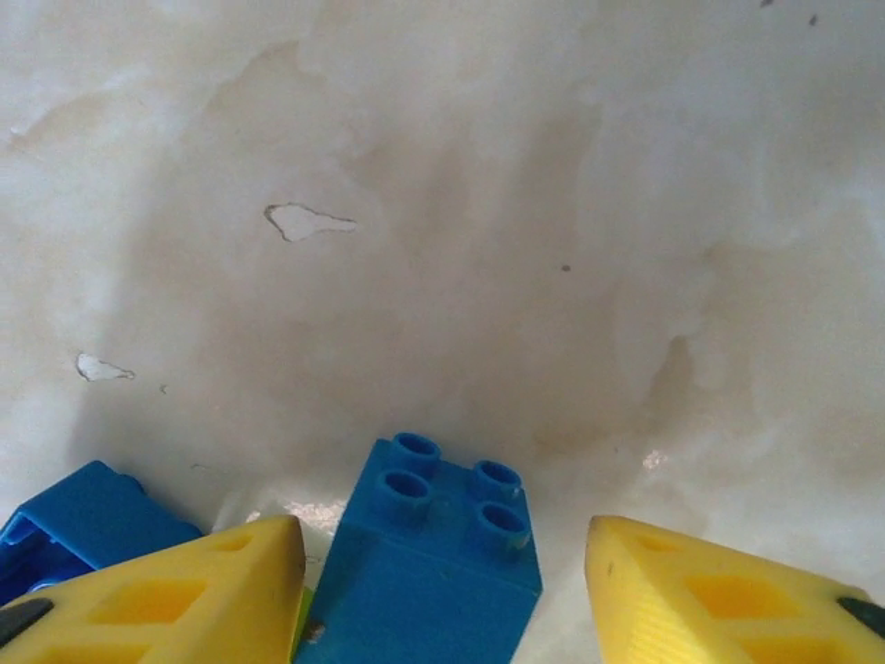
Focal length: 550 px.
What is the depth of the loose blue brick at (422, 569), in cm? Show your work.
True size ~ 3.1 cm
Opposite edges: (332, 541), (534, 604)
Size in pixels = sqrt((534 - 332)**2 + (604 - 541)**2) = 212 px
Distance from the camera = focal length * true size / size in pixels = 550 * 3.1 / 212 = 8.0 cm
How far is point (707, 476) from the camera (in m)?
0.107
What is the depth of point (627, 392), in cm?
10.4
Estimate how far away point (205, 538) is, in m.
0.080
